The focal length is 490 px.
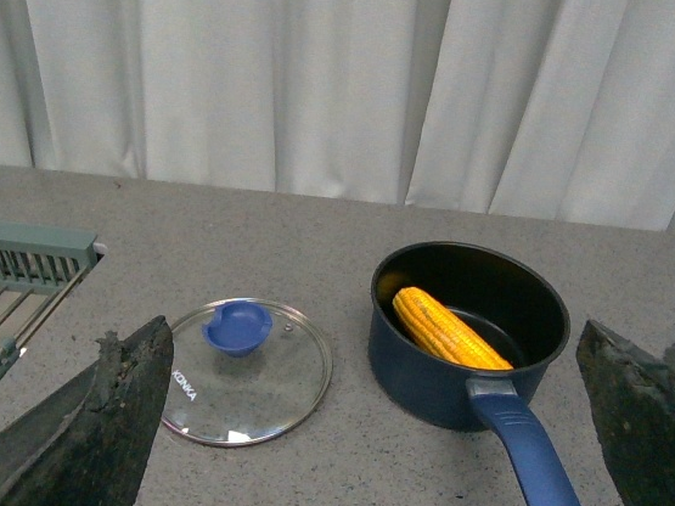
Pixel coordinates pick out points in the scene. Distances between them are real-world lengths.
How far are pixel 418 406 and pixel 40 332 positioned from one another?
0.371m

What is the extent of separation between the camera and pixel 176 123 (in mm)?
690

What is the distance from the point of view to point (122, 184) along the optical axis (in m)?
0.729

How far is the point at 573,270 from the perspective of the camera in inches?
24.51

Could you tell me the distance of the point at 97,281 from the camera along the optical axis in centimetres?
54.2

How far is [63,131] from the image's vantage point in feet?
2.321

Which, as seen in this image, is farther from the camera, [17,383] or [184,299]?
[184,299]

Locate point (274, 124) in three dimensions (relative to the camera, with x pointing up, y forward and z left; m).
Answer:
(0.181, 0.681, 0.089)

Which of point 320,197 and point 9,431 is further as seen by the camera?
point 320,197

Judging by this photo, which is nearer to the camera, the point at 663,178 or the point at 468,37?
the point at 468,37

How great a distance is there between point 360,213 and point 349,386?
0.316 metres

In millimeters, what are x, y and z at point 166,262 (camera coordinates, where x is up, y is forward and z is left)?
(-11, 577, 206)

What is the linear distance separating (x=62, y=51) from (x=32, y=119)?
154mm

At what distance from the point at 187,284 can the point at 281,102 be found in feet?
0.952

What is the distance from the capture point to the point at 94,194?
70.1 centimetres

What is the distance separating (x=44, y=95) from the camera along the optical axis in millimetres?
674

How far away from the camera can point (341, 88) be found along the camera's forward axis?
0.644 metres
